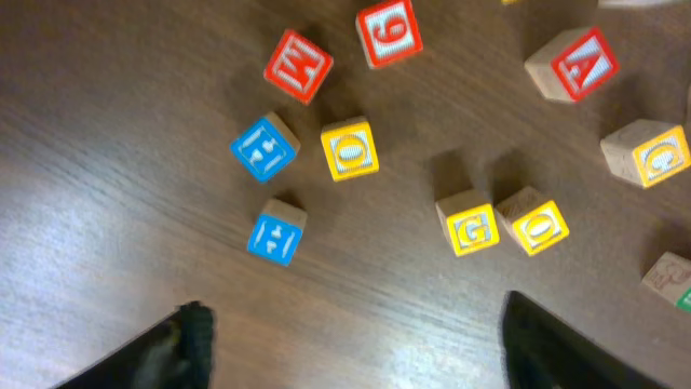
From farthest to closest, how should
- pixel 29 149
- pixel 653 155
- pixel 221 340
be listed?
pixel 221 340
pixel 29 149
pixel 653 155

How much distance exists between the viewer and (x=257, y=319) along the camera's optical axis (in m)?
0.29

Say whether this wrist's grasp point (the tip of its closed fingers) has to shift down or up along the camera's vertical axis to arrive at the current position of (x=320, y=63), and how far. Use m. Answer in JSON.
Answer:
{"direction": "up", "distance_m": 0.108}

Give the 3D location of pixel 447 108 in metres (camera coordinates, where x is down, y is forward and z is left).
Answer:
(-0.058, 0.235, -0.068)

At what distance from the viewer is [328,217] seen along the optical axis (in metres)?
0.26

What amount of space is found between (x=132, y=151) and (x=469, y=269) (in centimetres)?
26.6

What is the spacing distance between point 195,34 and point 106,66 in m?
0.06

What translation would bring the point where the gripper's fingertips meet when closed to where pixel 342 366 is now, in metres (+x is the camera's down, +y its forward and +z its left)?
(0.120, 0.217, 0.002)

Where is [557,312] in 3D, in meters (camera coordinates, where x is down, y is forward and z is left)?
(0.099, 0.293, -0.178)

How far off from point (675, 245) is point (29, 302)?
523mm

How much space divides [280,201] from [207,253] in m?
0.07

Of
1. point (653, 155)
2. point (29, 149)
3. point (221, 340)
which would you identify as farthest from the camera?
point (221, 340)

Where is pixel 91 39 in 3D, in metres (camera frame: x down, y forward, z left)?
(-0.099, 0.220, 0.162)

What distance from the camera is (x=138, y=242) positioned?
269 mm

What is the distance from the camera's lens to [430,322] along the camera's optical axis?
29.6 cm

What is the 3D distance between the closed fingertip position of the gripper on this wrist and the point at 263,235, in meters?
0.15

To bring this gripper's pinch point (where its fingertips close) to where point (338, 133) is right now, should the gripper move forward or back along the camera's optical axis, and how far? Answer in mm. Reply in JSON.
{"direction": "forward", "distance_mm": 116}

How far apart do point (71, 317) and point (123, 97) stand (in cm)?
19.7

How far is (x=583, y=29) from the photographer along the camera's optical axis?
0.20 metres

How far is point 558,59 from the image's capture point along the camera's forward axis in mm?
197

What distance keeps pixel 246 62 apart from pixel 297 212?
4.16 inches

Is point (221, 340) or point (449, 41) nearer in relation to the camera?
point (449, 41)

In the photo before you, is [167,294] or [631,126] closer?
[631,126]

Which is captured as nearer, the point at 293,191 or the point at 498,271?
the point at 293,191

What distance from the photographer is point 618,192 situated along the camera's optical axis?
25.7 centimetres

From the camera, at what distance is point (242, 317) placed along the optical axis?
293mm

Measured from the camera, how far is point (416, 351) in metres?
0.31
